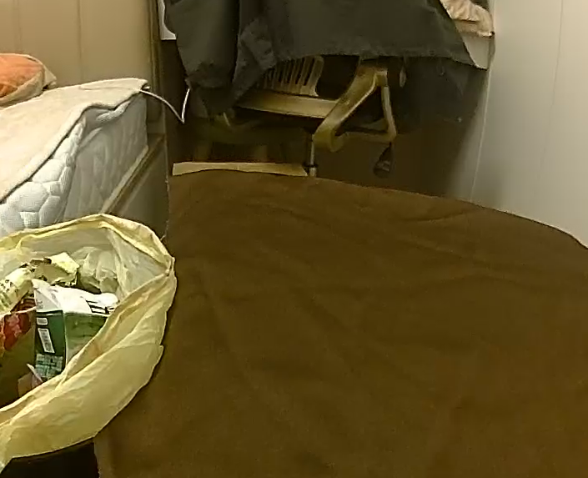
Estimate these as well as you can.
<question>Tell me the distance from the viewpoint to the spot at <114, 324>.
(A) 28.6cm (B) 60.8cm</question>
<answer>(A) 28.6cm</answer>
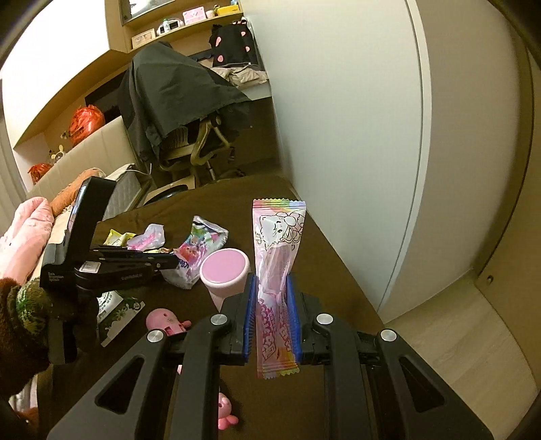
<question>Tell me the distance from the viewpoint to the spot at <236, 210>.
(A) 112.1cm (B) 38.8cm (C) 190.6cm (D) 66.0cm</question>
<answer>(B) 38.8cm</answer>
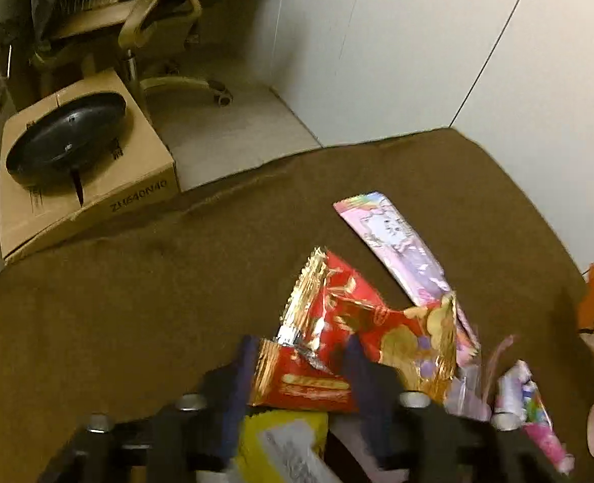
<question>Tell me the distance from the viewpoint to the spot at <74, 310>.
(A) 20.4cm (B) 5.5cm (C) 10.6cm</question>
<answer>(C) 10.6cm</answer>
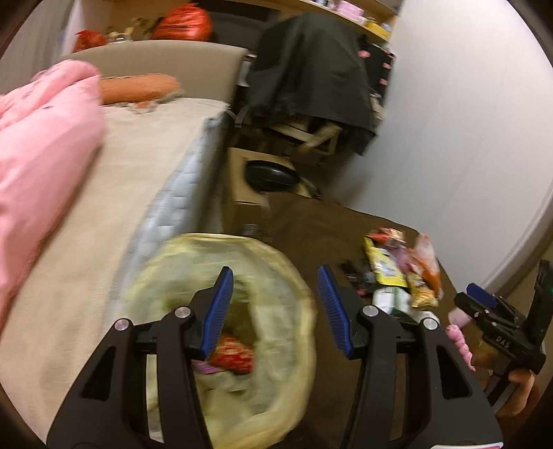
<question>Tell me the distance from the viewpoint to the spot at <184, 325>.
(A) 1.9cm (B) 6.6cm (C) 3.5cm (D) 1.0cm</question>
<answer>(B) 6.6cm</answer>
